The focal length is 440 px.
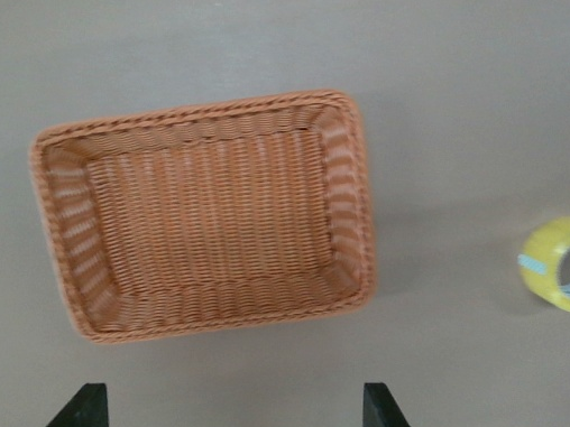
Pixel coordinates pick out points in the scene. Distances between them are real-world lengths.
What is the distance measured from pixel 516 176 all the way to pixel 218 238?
0.370m

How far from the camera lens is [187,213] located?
0.512 meters

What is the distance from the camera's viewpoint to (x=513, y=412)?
60.0 cm

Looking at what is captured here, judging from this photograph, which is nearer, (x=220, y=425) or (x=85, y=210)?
(x=85, y=210)

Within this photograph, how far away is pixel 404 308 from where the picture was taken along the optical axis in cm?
55.9

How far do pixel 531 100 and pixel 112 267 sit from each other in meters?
0.535

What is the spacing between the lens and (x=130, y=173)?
1.631ft

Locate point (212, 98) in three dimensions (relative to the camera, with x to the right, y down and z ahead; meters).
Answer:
(-0.083, -0.131, 0.495)

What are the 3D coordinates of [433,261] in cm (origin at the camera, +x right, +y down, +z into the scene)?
(18.6, 6.1, 55.1)

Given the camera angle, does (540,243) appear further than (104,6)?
Yes

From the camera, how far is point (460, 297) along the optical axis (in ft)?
1.847

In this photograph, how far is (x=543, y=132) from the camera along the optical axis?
534 mm

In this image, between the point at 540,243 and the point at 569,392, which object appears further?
the point at 569,392

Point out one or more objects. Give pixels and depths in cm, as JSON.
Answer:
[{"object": "basket", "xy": [58, 246], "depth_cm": 44.9}]

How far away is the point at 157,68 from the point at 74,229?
0.202 m

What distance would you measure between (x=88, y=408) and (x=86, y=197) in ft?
1.338

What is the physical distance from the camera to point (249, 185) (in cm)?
51.2

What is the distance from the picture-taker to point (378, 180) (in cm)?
52.7
